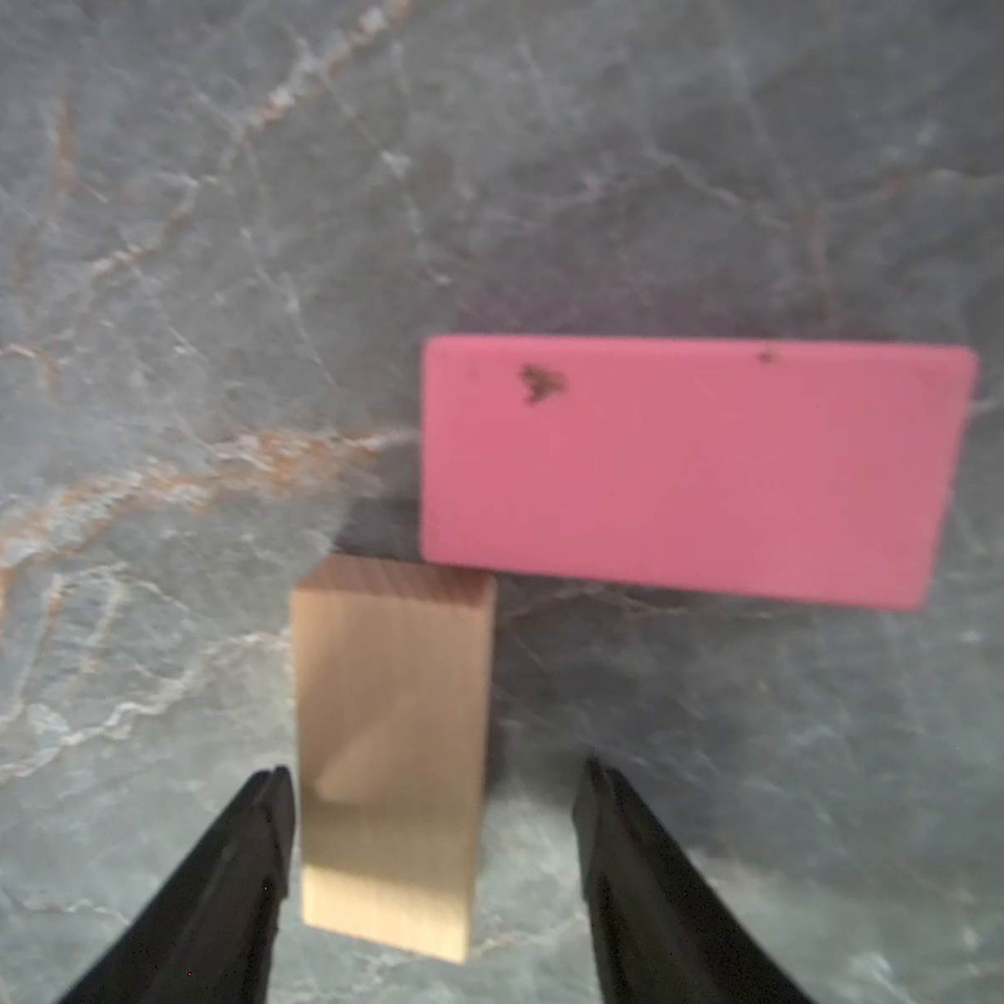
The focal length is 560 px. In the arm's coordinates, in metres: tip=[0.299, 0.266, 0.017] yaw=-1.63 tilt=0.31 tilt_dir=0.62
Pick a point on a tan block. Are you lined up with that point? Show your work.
Tan block: at (389, 757)
Where the gripper would land: (431, 812)
Gap right in the image ≈ -0.004 m
Gap up in the image ≈ 0.016 m
Image right, in the arm's axes = (cos(yaw), sin(yaw)) = (cos(-1.63), sin(-1.63)) = (-0.059, -0.998)
Image up, in the arm's axes = (-sin(yaw), cos(yaw)) = (0.998, -0.059)
Move = gap right × image right + gap up × image up = -0.004 × (-0.059, -0.998) + 0.016 × (0.998, -0.059) = (0.016, 0.003) m
New position = tip + move = (0.299, 0.266) + (0.016, 0.003) = (0.315, 0.269) m
Length of the move = √(0.016² + 0.003²) = 0.016 m
Lined up (within 0.02 m)? 0.016 < 0.02, so yes
